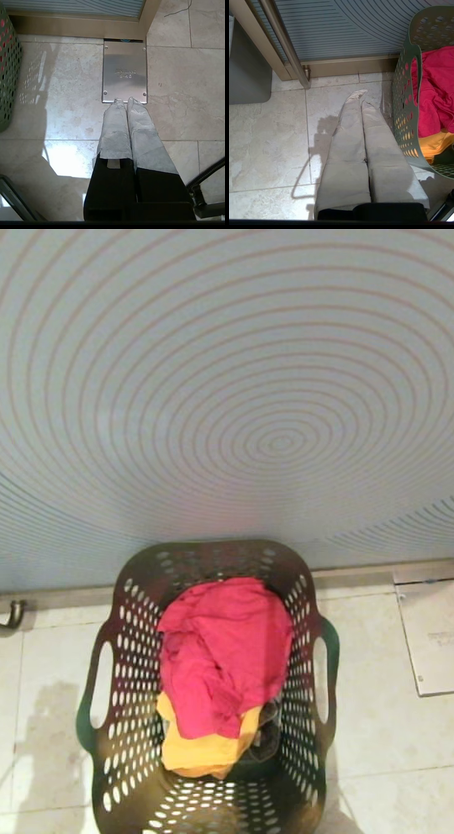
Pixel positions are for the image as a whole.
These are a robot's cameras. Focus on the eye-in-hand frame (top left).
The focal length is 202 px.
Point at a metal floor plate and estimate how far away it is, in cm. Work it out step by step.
Pixel: (124, 62)
Edges: (102, 70), (147, 71)
Size in pixels = sqrt((147 - 102)^2 + (71 - 70)^2) = 45 px
Actual size ≈ 15.9 cm
Distance from the camera = focal length * actual size / size in pixels = 202 * 15.9 / 45 = 71.4 cm
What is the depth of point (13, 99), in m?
0.675
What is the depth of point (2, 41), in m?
0.531
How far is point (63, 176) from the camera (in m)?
0.656
